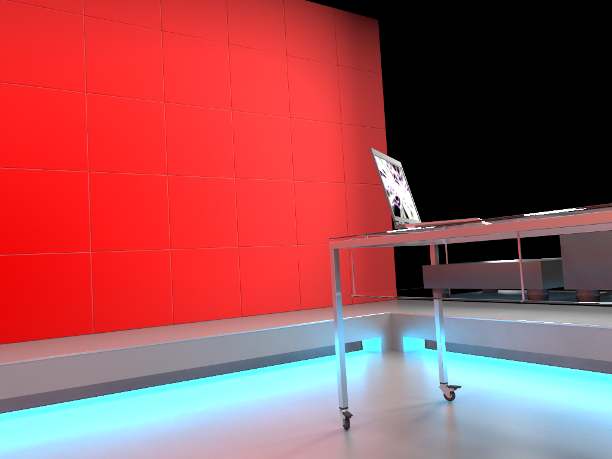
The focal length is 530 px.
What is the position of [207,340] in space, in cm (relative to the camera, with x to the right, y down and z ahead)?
(-52, 58, 278)

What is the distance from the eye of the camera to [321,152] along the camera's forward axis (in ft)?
14.1

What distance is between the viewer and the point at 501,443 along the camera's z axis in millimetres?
1676

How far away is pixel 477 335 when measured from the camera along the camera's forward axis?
9.54 ft

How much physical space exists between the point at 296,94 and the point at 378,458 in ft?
10.3

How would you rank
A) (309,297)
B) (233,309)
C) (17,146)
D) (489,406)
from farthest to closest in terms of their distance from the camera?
(309,297) > (233,309) > (17,146) > (489,406)

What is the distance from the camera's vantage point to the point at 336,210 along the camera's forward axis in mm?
4322

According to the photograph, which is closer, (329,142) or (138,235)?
(138,235)

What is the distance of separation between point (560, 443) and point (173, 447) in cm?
126

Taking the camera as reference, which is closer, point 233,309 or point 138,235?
point 138,235

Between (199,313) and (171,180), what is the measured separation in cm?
92

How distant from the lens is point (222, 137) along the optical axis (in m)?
3.82

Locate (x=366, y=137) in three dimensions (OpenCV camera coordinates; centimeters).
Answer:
(52, -79, 456)

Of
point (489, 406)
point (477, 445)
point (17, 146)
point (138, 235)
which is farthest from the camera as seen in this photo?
point (138, 235)

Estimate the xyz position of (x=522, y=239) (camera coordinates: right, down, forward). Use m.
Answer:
(1.46, 0.07, 3.57)

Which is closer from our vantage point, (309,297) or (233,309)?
(233,309)

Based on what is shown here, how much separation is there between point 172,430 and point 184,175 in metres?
2.00

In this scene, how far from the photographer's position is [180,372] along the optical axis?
9.49 feet

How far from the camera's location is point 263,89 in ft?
13.3

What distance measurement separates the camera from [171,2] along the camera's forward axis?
12.1 feet

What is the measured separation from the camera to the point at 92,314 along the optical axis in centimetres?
323

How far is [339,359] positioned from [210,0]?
9.81ft

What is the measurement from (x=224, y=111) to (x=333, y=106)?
999 mm
